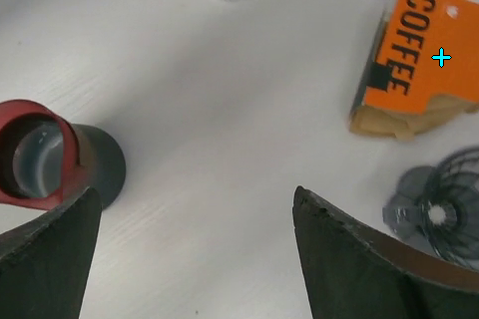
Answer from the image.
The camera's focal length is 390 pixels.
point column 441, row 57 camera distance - 33.0 cm
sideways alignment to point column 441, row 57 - Right: 20.4 cm
